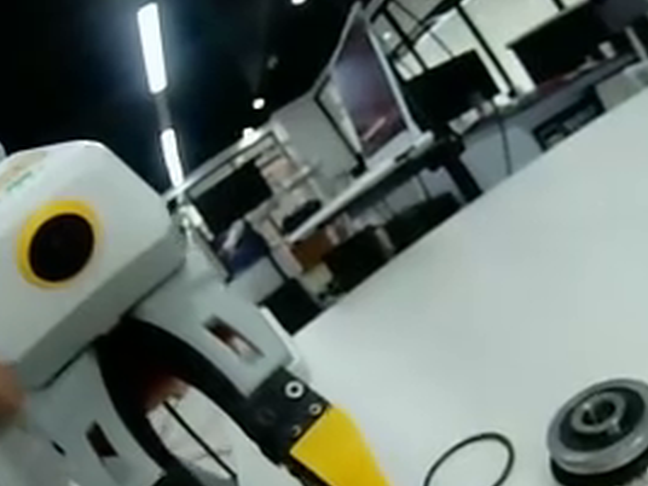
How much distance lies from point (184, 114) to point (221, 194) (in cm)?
118.3

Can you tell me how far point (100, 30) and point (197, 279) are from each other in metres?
3.119

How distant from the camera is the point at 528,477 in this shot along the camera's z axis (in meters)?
0.165

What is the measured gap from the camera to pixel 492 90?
2566 millimetres

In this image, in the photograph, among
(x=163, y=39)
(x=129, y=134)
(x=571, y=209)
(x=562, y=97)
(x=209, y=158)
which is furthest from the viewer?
(x=209, y=158)

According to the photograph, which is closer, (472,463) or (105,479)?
(105,479)

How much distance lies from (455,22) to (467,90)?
5.605ft

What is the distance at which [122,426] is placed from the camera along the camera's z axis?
0.145 meters

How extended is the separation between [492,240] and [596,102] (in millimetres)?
1884

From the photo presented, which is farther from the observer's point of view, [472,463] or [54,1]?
[54,1]

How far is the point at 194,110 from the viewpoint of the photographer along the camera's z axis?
14.154ft

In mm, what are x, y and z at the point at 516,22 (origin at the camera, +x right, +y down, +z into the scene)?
(1309, -1692, 3353)

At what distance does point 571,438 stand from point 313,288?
383.8 centimetres

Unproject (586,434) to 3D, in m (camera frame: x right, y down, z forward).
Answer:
(0.083, 0.059, 0.138)

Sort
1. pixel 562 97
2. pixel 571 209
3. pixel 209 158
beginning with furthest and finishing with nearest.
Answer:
pixel 209 158
pixel 562 97
pixel 571 209

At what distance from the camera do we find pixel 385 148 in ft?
2.862

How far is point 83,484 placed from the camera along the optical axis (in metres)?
0.135

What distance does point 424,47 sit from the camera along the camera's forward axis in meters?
4.217

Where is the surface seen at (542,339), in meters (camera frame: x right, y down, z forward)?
(0.116, 0.049, 0.251)

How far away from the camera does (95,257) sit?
0.151 metres

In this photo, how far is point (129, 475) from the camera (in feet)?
0.446

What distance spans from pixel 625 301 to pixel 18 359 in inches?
10.65

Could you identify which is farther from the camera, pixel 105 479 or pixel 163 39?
pixel 163 39
